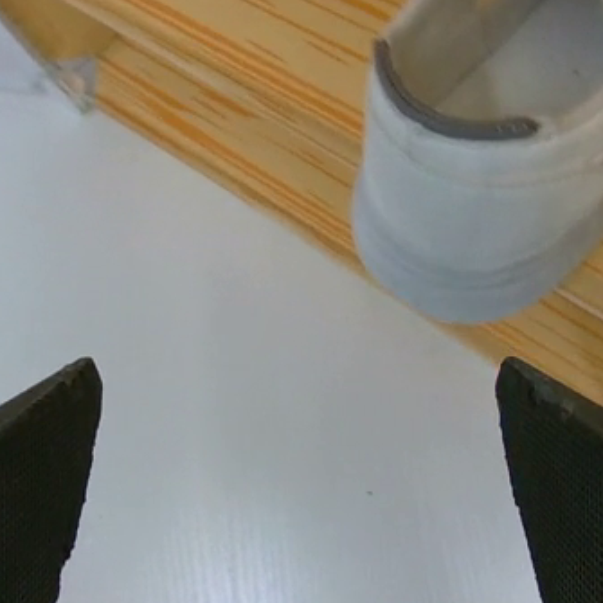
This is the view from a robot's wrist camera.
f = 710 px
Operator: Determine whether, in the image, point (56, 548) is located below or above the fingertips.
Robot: below
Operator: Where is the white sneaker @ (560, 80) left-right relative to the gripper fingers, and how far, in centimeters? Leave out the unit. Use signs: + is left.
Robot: -8.1
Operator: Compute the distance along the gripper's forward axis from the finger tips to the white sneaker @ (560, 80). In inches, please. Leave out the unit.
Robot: 4.1
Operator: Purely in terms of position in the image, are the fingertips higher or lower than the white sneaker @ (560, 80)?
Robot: lower
